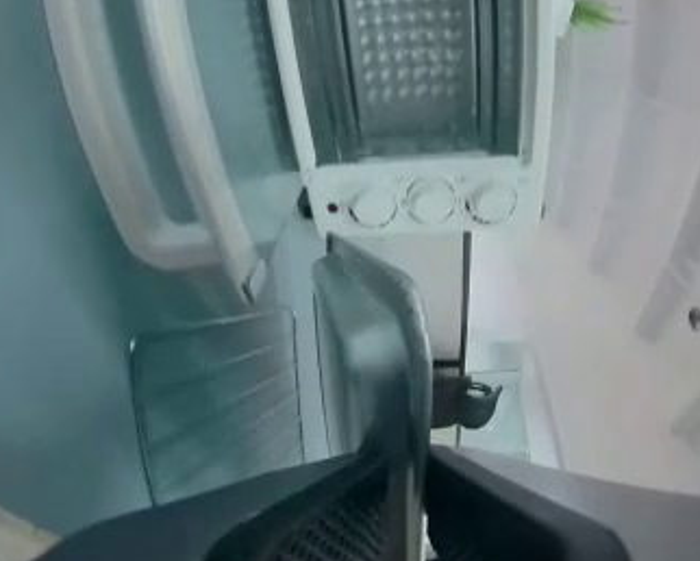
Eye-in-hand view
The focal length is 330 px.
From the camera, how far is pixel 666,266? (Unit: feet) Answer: 8.6
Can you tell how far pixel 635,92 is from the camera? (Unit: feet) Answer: 8.5
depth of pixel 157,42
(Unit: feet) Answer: 0.3
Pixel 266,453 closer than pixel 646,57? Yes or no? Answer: yes
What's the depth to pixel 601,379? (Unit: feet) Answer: 9.9
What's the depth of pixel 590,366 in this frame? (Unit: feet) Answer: 10.4
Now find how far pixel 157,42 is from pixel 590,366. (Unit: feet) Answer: 14.2
